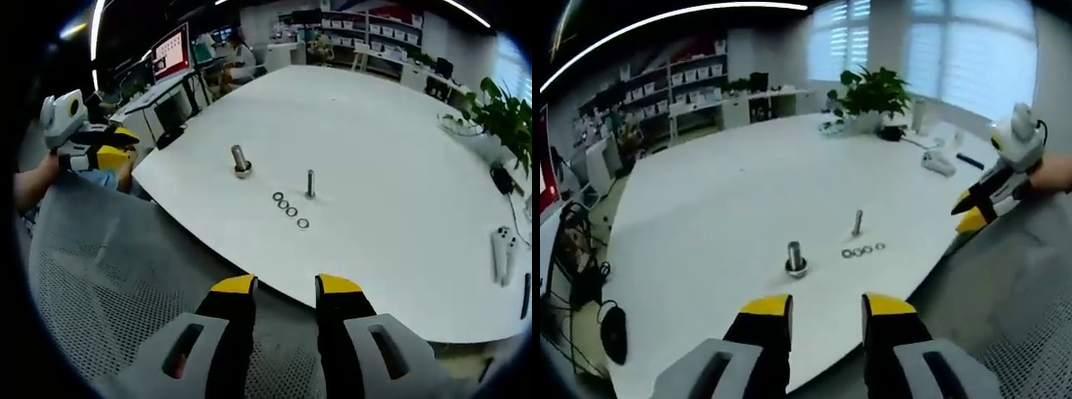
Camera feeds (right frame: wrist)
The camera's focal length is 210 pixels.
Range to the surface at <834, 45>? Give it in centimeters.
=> 295.4cm
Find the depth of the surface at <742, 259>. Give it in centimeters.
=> 35.6cm
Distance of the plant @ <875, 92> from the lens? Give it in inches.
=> 32.2in
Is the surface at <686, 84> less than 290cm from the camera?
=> no
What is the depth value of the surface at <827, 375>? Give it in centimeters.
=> 19.2cm
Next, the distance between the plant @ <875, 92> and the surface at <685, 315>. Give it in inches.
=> 40.4in
